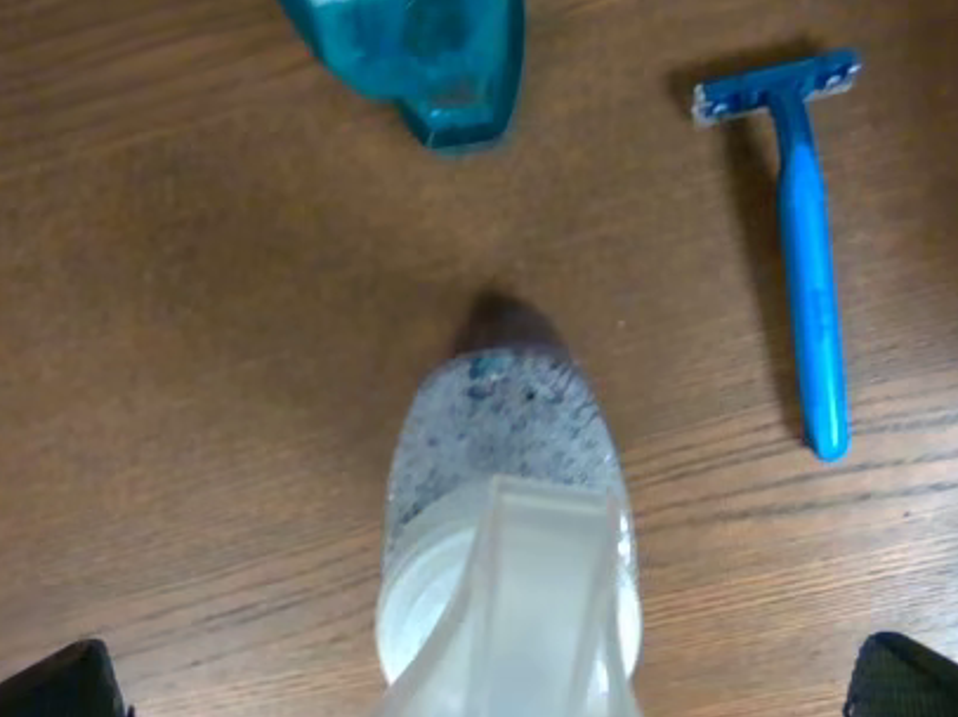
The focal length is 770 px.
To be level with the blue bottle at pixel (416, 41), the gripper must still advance 4.2cm.
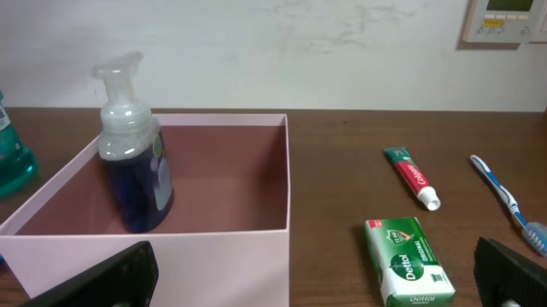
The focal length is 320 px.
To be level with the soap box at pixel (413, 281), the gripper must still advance 11.4cm.
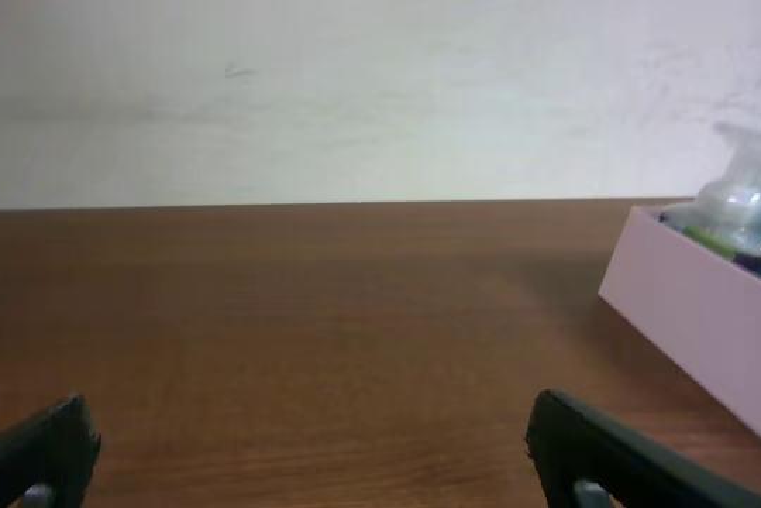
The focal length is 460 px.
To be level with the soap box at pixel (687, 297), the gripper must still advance 23.0cm.
